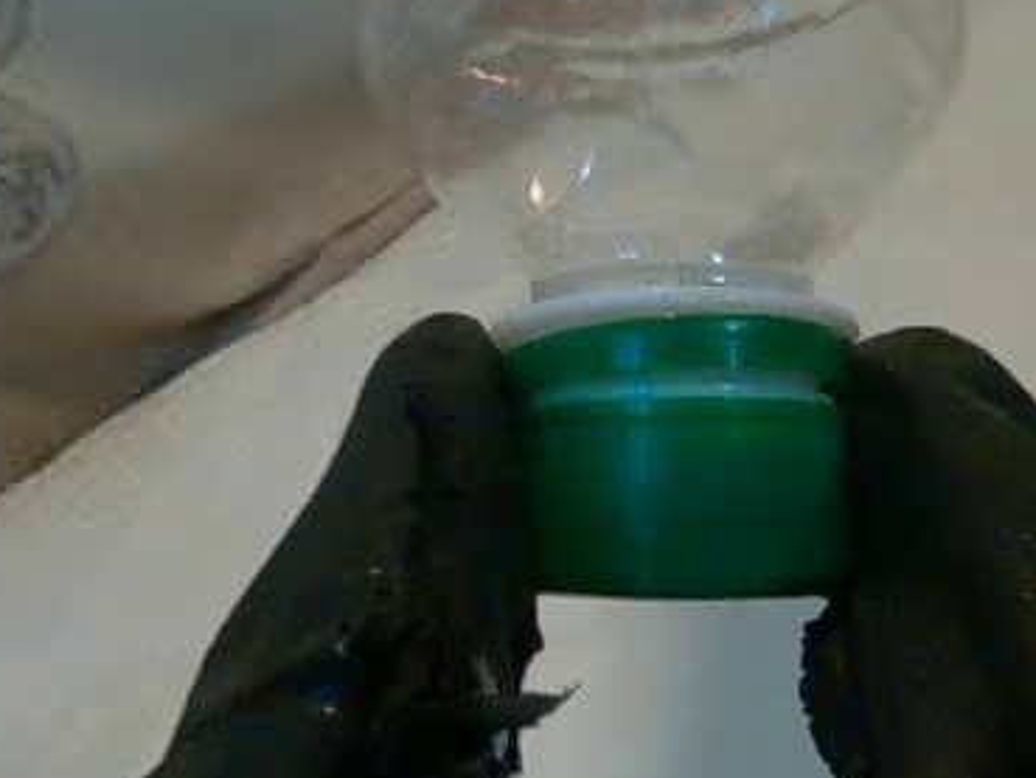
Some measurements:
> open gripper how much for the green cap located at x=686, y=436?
2.4cm
